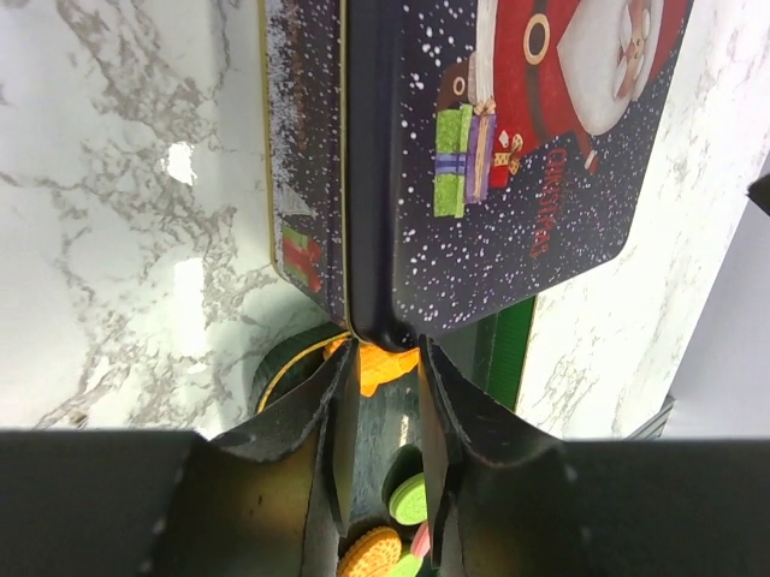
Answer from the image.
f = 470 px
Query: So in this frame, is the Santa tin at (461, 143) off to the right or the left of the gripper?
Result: Right.
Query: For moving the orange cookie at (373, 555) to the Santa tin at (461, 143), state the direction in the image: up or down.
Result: Up.
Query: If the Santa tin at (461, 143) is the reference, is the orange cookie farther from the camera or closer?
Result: Farther.
